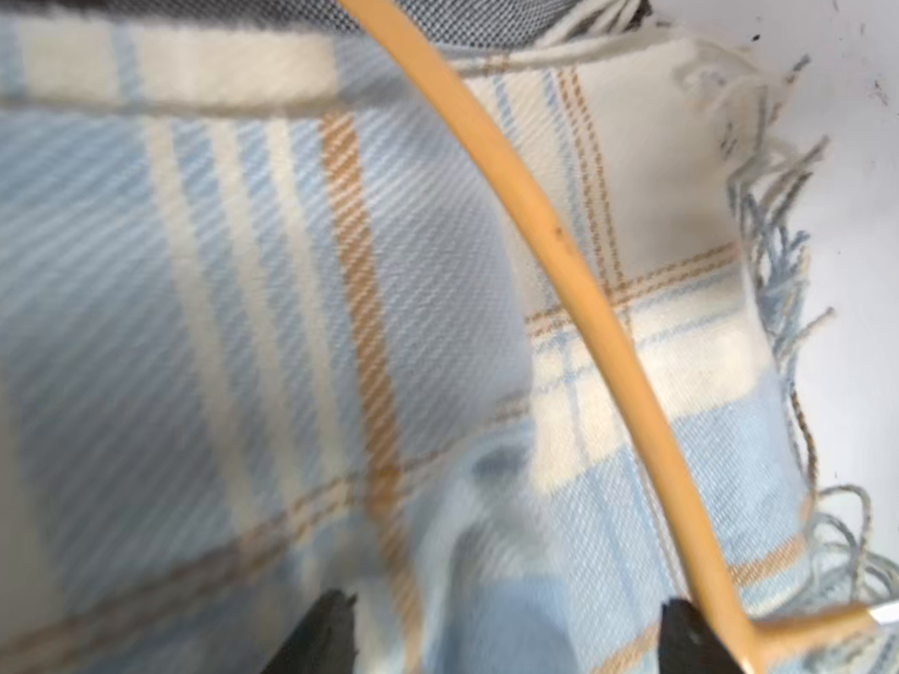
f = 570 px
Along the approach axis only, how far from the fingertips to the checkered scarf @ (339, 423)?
about 2.7 cm
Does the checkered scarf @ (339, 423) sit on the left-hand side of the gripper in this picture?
yes
